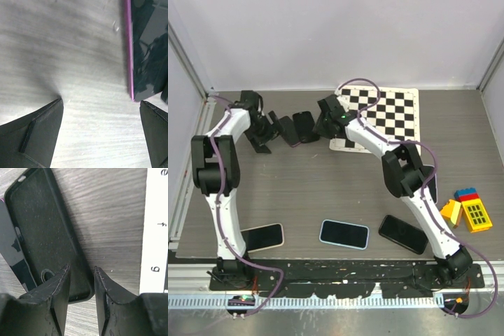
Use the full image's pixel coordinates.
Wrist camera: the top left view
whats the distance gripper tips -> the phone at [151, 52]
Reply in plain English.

The phone at [151, 52] is located 6.9 cm from the end effector's fingertips.

